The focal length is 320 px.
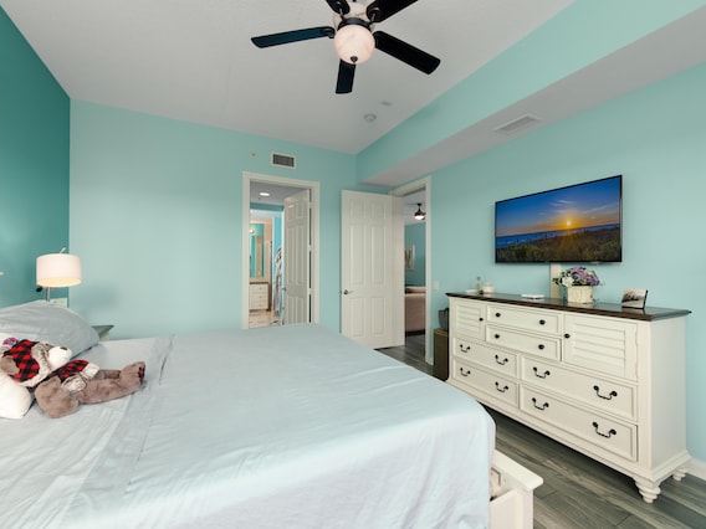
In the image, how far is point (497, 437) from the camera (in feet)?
7.46

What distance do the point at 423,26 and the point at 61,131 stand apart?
3300mm

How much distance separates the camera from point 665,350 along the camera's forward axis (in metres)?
1.71

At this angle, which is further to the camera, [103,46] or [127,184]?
[127,184]

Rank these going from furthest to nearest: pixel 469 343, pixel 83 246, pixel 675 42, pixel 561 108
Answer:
pixel 83 246
pixel 469 343
pixel 561 108
pixel 675 42

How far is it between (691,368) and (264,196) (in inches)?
234

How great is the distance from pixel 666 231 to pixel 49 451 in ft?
10.1

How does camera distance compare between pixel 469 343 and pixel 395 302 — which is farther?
pixel 395 302

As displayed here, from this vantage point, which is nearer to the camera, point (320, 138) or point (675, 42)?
point (675, 42)

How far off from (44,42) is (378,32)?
2558mm

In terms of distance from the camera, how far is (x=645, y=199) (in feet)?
6.61

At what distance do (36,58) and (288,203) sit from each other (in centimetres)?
281

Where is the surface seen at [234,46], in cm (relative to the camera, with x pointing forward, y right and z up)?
(241, -87, 162)

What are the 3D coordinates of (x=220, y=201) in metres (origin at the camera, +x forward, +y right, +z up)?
(3.85, -1.55, 0.74)

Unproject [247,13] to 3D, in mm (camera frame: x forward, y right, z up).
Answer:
(2092, -669, 1622)

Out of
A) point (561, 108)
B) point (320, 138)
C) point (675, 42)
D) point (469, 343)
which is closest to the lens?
point (675, 42)

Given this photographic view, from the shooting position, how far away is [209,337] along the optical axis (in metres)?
2.34

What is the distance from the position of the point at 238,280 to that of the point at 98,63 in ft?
7.52

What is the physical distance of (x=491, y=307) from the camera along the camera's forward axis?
2590 mm

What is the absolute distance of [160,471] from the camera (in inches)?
33.2

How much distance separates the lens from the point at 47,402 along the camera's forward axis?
114 cm

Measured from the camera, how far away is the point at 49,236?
9.28 ft

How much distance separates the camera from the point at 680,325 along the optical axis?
70.4 inches
